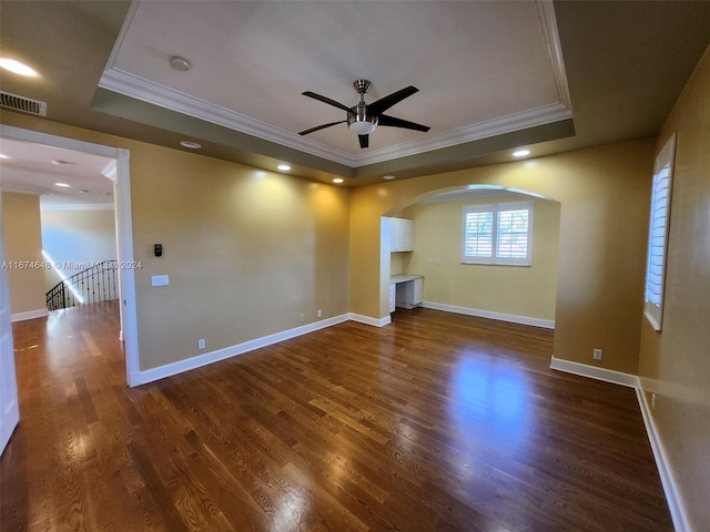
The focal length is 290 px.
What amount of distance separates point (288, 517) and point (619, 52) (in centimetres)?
324

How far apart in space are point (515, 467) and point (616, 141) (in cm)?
338

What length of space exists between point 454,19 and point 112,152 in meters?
3.28

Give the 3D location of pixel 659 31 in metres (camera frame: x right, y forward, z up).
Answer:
(1.53, 1.46, 1.18)

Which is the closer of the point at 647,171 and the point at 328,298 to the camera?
the point at 647,171

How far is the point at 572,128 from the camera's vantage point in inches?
115

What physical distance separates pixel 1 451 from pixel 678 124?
5522mm

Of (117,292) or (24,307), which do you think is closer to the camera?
(24,307)

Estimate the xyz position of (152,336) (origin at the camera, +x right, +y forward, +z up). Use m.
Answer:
(-2.32, 3.33, -0.81)

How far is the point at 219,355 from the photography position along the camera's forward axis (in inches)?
155

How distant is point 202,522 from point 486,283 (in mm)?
5823

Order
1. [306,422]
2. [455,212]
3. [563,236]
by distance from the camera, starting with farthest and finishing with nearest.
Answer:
[455,212], [563,236], [306,422]

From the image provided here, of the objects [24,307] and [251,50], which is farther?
[24,307]

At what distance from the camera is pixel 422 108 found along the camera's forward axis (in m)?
2.97

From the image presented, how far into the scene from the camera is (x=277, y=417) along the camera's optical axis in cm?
266

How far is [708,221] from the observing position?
1471 mm

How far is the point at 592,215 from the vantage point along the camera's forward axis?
3.32 m

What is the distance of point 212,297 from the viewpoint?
3.83 meters

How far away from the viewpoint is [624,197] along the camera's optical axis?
3.14 metres

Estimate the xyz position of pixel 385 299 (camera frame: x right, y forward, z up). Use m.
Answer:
(0.58, 5.56, -0.65)

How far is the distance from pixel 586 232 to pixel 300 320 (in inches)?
165

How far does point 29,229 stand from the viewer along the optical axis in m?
5.84

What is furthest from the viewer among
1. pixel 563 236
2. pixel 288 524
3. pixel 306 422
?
pixel 563 236
